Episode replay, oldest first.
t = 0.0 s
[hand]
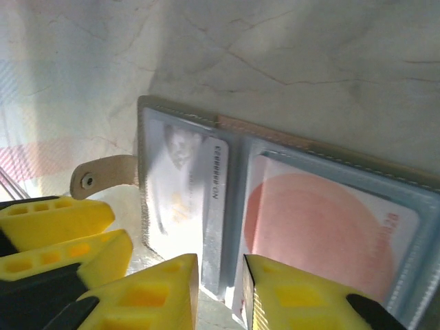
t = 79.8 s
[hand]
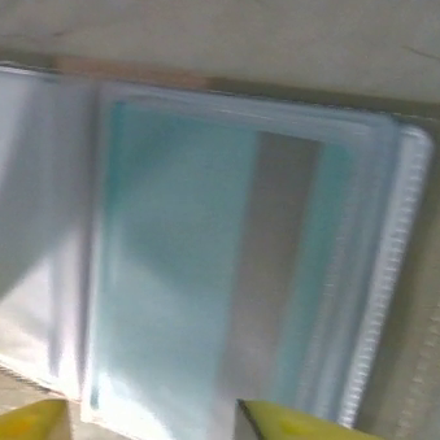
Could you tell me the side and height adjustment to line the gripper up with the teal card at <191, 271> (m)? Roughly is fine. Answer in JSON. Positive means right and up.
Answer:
{"right_m": 0.01, "up_m": 0.01}
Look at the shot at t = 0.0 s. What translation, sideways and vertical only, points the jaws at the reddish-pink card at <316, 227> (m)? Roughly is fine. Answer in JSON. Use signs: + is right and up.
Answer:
{"right_m": 0.03, "up_m": 0.01}
